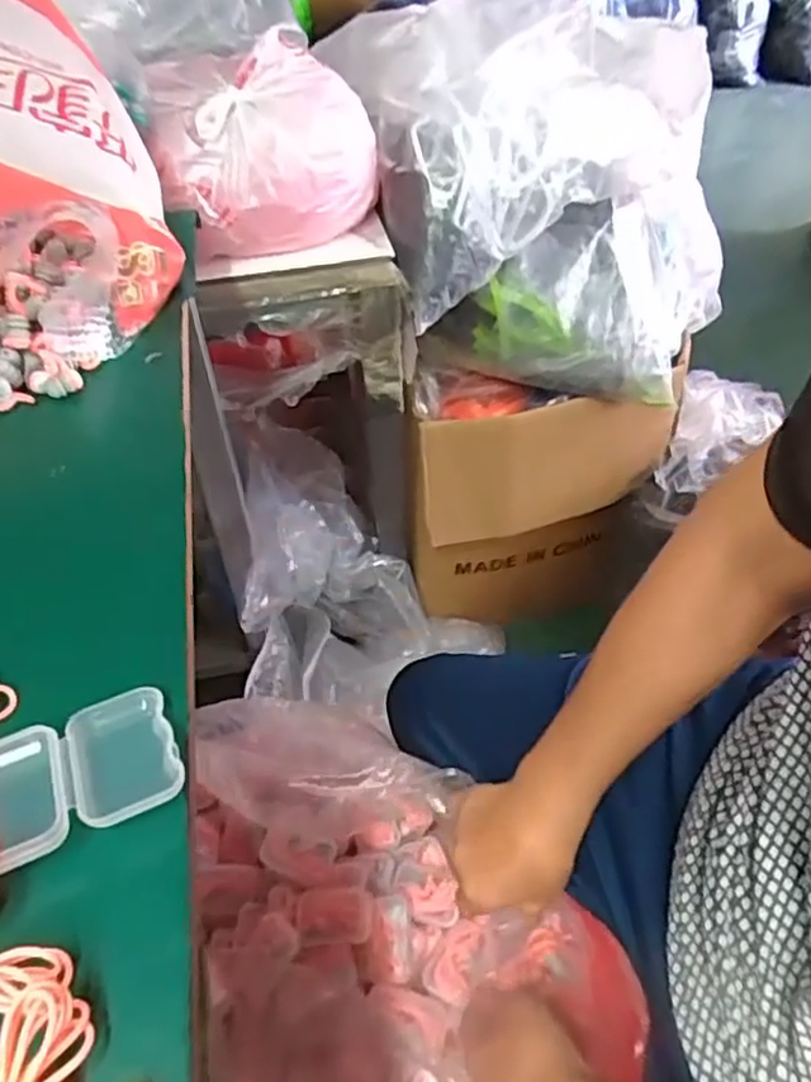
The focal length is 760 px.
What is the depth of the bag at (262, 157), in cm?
70.8
